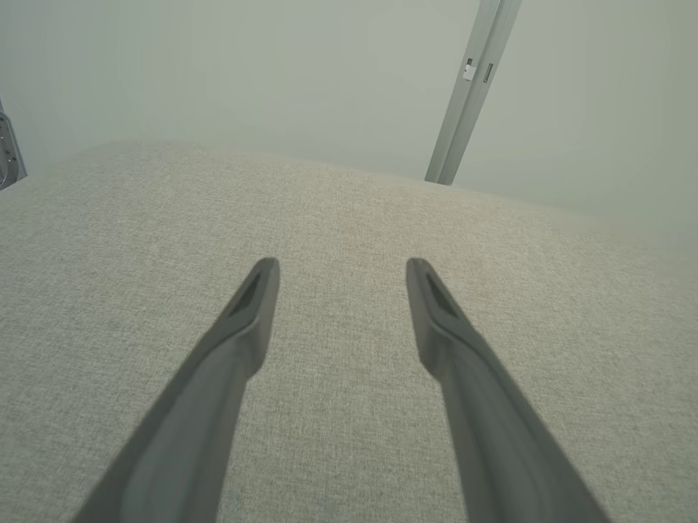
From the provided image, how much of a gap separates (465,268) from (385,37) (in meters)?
0.536

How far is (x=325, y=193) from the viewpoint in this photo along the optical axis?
0.381m

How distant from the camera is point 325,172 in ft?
1.430

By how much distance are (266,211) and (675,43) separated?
842 mm

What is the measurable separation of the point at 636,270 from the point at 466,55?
500mm

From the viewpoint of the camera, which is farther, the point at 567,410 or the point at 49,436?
the point at 567,410

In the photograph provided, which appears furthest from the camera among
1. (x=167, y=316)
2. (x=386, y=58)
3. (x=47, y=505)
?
(x=386, y=58)

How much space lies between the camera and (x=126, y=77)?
0.682 metres

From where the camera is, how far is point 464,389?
7.3 centimetres

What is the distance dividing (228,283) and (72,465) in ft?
0.423

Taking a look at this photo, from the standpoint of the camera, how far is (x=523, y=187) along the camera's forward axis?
0.821 meters

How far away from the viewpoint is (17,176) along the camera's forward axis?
766 mm

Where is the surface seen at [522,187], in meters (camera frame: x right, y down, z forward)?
(0.398, -0.172, 0.819)

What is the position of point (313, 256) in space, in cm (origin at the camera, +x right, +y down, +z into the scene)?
(-2.8, -0.5, 28.6)

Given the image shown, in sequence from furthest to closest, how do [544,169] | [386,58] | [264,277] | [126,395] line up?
[544,169] → [386,58] → [126,395] → [264,277]

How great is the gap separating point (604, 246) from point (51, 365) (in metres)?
0.502

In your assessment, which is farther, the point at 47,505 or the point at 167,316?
the point at 167,316

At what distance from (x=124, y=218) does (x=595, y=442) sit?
368mm

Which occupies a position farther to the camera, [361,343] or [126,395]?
[361,343]

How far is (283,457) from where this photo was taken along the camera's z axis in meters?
0.173

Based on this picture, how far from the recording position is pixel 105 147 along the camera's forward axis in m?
0.421

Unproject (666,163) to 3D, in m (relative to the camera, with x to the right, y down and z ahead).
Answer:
(0.698, -0.216, 0.776)

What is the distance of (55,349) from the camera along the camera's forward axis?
188 millimetres
